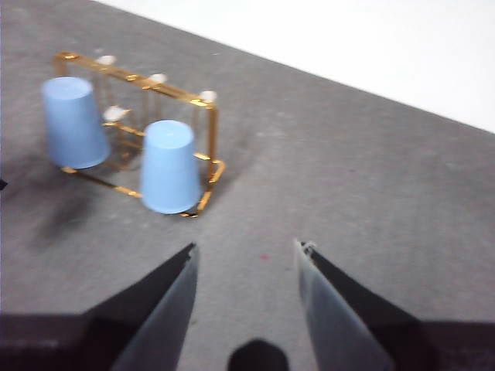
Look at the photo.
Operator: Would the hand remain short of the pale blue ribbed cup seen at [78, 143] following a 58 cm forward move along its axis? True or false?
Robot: False.
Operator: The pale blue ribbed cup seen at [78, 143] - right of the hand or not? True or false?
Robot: False.
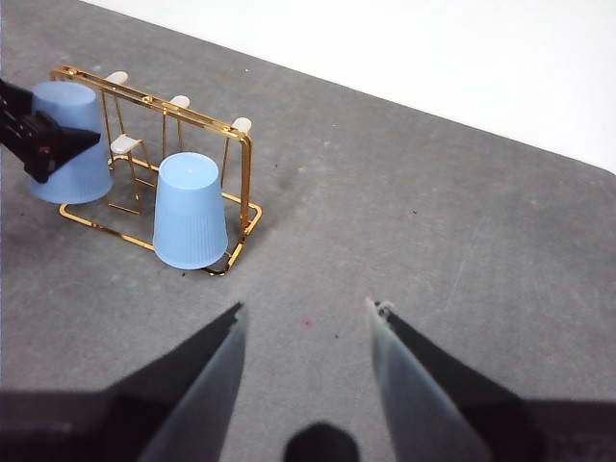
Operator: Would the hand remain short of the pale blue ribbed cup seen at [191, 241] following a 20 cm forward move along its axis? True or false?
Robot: True.
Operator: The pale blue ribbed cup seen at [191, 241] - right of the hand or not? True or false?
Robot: False.
